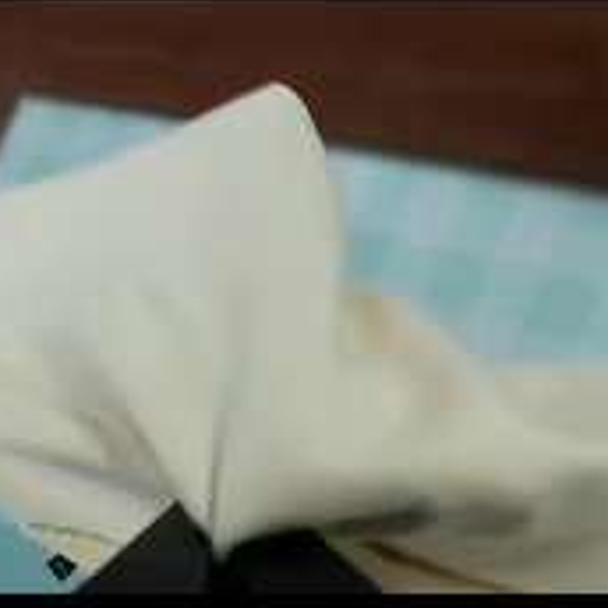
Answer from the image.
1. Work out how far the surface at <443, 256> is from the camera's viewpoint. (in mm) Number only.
573
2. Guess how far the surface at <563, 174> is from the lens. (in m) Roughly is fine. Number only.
0.57
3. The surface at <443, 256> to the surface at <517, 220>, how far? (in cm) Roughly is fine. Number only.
5
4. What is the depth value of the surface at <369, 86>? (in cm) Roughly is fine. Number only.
64
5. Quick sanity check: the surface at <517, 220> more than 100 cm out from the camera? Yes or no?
No
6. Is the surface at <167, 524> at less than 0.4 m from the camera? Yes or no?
Yes
